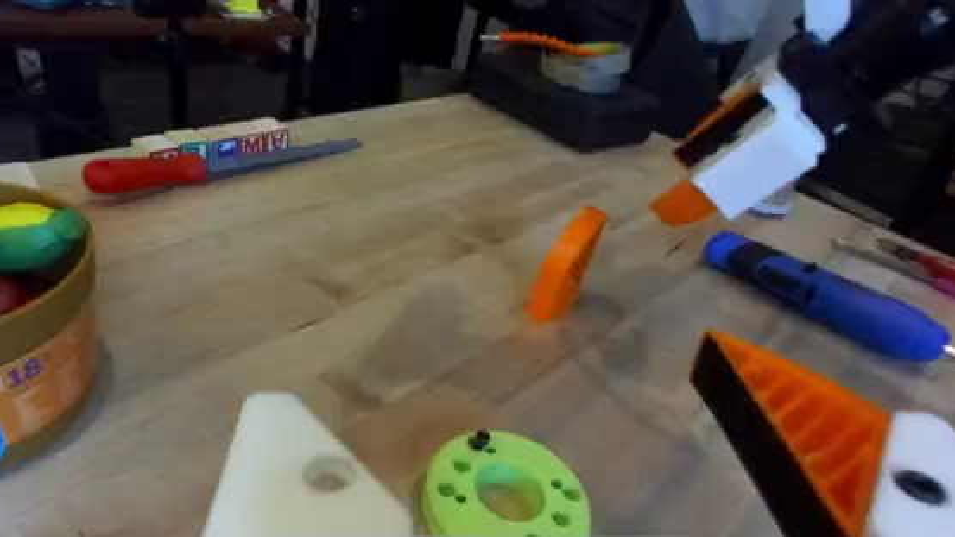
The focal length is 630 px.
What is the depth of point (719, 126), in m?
0.39
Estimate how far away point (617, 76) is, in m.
0.86
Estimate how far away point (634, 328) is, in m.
0.52
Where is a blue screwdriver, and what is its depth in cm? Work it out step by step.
Pixel: (867, 316)
Endpoints: (824, 324), (843, 278)
Apparent span = sqrt((843 - 824)^2 + (324 - 278)^2) = 50 px
Actual span ≈ 4.4 cm
Depth = focal length * actual span / apparent span = 630 * 4.4 / 50 = 55.4 cm
